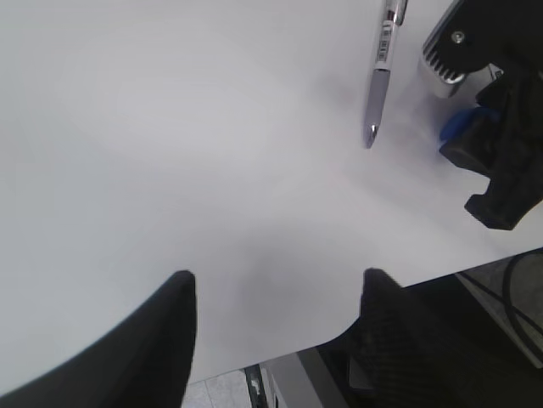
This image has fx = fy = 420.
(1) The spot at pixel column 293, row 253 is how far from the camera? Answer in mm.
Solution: Looks like 306 mm.
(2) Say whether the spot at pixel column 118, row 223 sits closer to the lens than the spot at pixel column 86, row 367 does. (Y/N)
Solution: N.
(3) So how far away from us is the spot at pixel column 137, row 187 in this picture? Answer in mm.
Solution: Its depth is about 284 mm.
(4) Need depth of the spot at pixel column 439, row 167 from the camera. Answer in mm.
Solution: It's roughly 319 mm from the lens.
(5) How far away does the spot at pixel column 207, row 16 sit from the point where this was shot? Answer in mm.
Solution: Close to 281 mm.
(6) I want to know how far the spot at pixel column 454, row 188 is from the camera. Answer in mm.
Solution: Maybe 322 mm.
